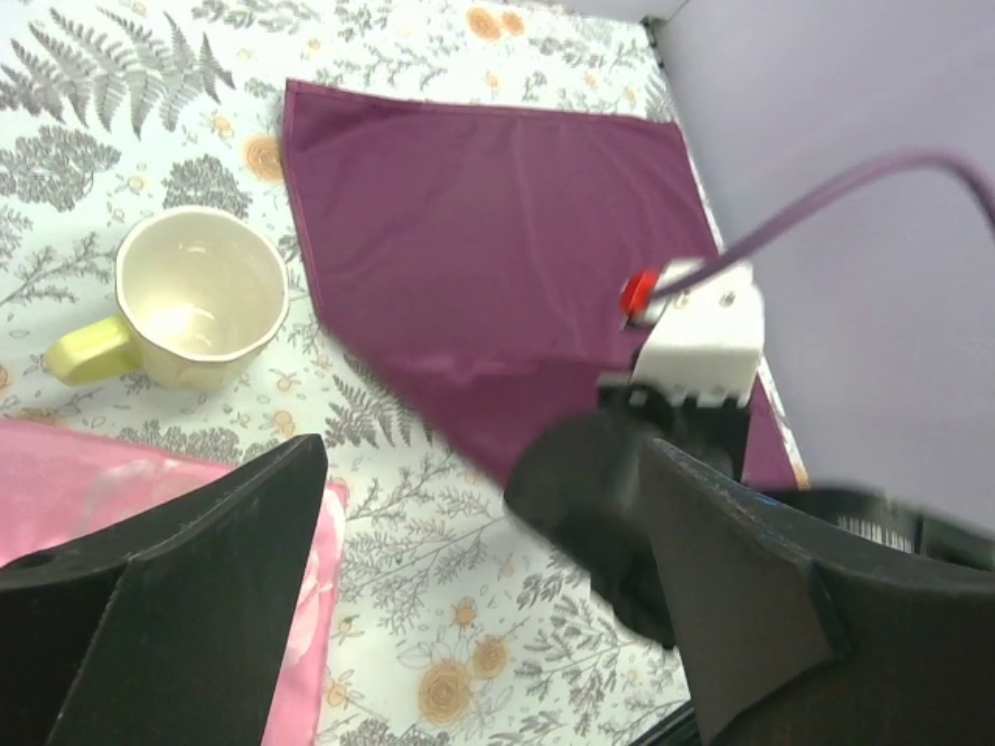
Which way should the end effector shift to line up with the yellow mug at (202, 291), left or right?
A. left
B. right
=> A
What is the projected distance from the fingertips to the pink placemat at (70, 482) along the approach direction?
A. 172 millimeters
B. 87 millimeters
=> B
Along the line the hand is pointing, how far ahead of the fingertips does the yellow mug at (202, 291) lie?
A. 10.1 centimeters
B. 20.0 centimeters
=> B
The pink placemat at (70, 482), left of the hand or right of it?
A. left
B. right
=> A
